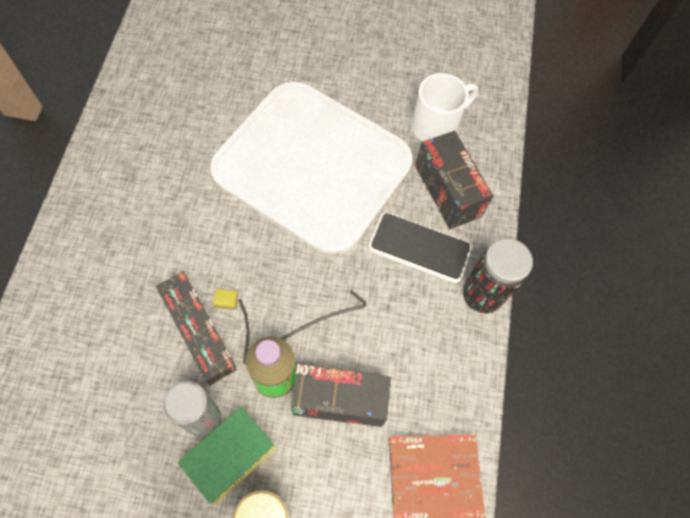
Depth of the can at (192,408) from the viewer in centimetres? It's 72.7 cm away.
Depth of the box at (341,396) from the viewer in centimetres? It's 80.0 cm away.
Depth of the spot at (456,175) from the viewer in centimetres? It's 94.4 cm away.
